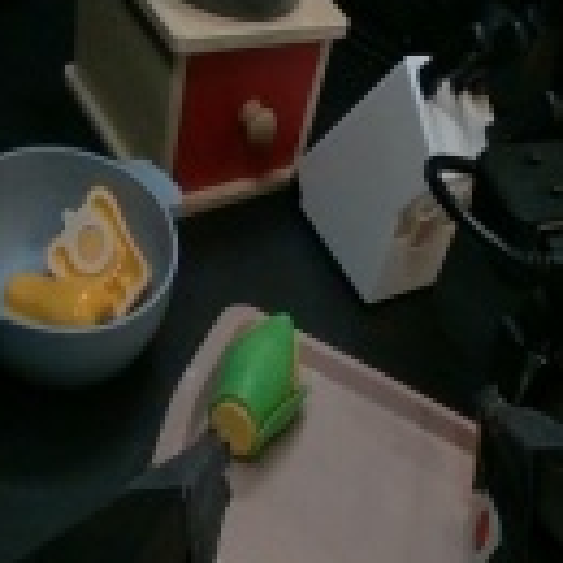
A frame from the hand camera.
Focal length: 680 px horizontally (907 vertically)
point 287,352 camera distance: 38 cm
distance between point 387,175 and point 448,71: 6 cm
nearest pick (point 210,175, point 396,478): Point 396,478
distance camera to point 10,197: 39 cm
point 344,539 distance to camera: 36 cm
